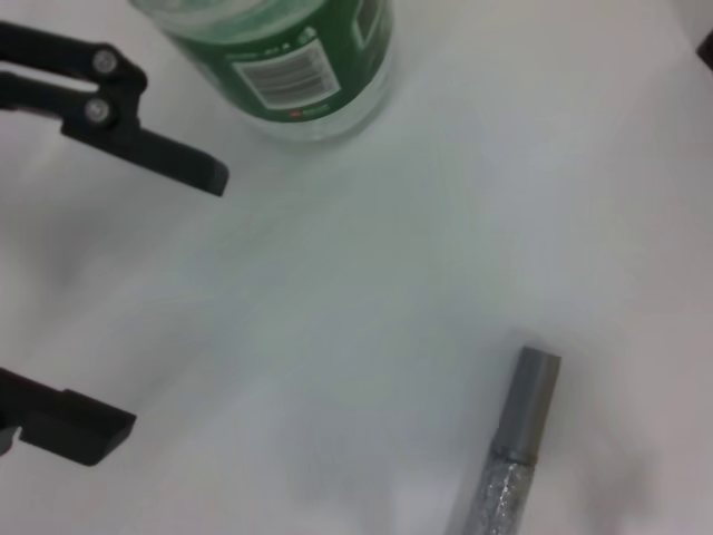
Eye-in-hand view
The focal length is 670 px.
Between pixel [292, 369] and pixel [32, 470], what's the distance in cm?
Estimated: 9.2 centimetres.
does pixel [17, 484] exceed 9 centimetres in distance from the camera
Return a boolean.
True
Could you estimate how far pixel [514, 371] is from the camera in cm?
The depth is 20.7 centimetres.
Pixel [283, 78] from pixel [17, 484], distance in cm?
It comes to 16.1 centimetres.
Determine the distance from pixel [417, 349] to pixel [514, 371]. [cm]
About 3.0 centimetres.
